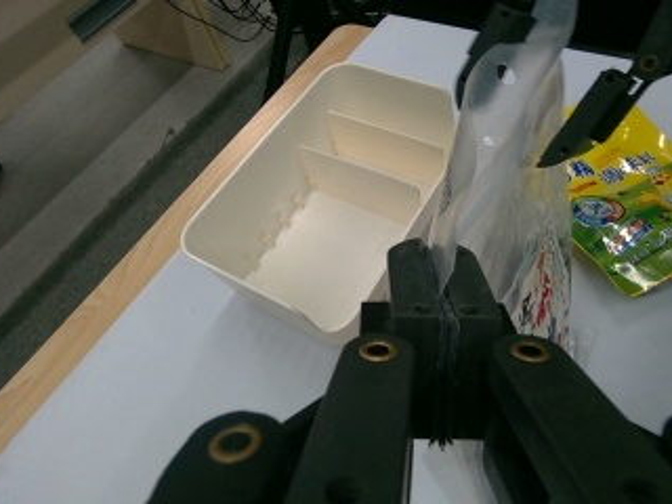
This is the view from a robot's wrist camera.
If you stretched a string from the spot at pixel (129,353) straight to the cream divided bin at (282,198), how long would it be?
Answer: Approximately 194 millimeters.
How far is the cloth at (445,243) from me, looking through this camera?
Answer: I can't see the cloth here.
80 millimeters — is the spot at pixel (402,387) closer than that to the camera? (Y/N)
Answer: Y
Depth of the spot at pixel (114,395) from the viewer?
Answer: I'd estimate 403 millimeters.
